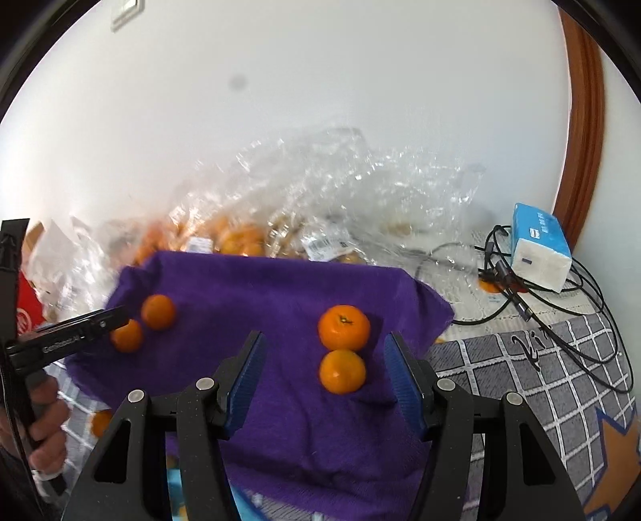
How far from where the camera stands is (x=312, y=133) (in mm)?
306

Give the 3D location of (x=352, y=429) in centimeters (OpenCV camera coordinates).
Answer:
(1.9, 11.1, 15.0)

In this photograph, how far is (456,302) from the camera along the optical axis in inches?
9.36

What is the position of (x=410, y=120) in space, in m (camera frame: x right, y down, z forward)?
(0.120, -0.215, 0.285)

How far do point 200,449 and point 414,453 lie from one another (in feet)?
0.431

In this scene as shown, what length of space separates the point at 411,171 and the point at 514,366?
234 mm

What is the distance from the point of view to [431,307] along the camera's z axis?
0.220m

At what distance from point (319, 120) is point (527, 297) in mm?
359

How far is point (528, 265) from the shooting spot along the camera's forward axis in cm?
23.9

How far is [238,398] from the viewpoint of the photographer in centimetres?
7.1

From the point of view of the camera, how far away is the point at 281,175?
31.5cm

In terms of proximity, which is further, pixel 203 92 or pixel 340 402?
pixel 203 92

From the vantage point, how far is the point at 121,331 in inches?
7.56

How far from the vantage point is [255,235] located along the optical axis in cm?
32.0

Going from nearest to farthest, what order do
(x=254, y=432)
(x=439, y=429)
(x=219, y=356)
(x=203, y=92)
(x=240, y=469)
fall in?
(x=439, y=429)
(x=240, y=469)
(x=254, y=432)
(x=219, y=356)
(x=203, y=92)

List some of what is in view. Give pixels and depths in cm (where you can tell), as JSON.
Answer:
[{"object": "stem-up orange", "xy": [344, 327], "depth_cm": 18.7}, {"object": "blue tissue pack", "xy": [541, 253]}]

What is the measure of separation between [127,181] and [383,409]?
1.839 ft

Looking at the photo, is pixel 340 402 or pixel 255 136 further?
pixel 255 136
